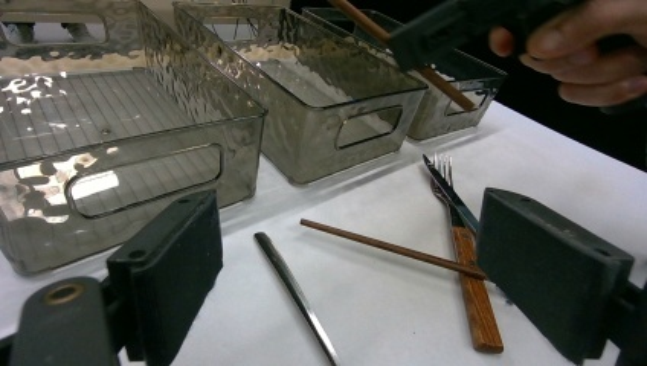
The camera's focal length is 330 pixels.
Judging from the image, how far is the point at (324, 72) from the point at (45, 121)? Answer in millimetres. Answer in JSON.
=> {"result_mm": 308}
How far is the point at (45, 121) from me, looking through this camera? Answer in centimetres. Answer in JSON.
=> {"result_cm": 28.3}
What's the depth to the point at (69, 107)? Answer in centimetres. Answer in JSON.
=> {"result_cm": 30.6}
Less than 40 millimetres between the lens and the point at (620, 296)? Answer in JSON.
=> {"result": false}
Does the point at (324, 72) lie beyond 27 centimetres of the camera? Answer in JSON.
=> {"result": true}
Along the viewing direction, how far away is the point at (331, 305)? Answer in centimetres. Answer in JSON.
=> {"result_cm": 20.6}
